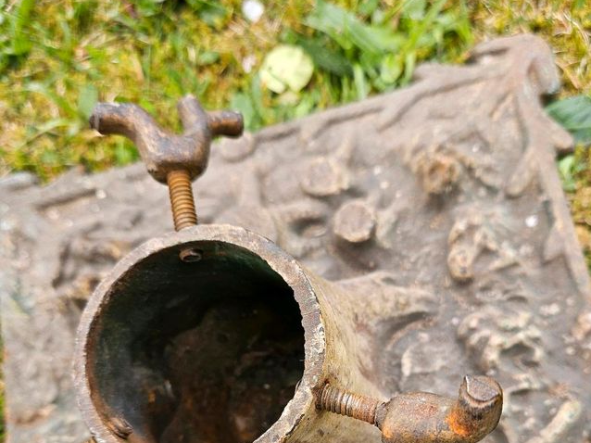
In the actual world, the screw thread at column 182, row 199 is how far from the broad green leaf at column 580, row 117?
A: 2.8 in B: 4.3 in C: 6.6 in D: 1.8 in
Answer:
C
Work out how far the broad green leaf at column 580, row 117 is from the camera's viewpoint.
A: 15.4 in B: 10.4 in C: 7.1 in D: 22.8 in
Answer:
A
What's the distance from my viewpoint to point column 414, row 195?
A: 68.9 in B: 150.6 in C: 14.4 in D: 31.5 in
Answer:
C
